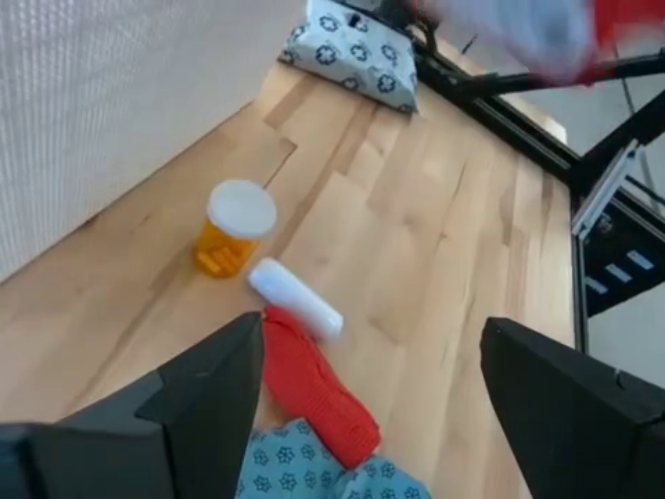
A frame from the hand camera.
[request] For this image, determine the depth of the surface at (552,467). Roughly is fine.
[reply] 8 cm
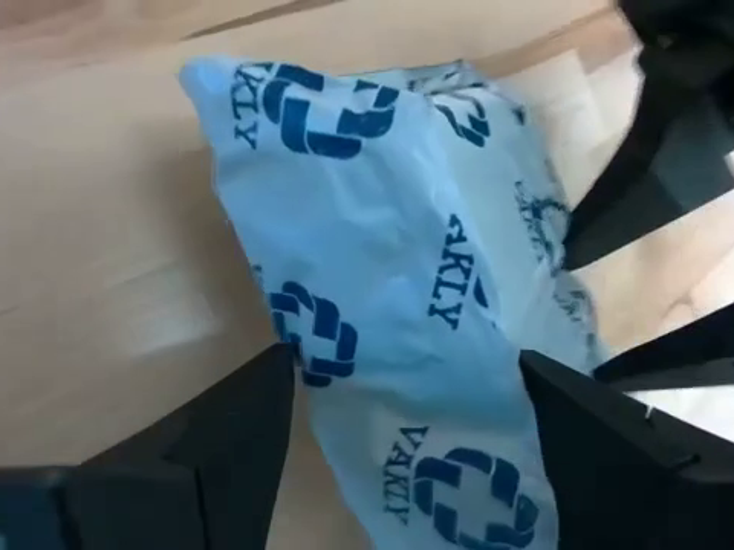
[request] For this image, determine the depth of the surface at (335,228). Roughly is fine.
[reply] 10 cm
